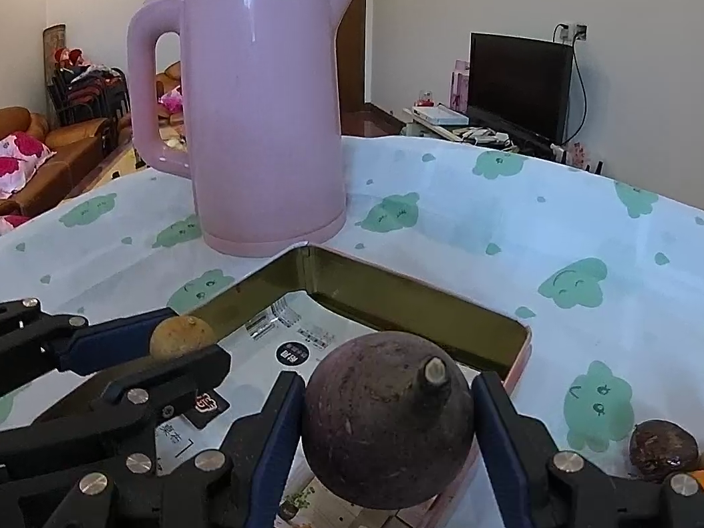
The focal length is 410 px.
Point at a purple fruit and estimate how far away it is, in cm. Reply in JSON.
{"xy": [389, 404], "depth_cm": 9.3}
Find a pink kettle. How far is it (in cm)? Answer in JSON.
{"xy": [264, 160], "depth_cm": 29.0}
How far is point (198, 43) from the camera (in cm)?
24.8
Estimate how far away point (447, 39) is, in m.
2.416
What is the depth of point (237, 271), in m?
0.304
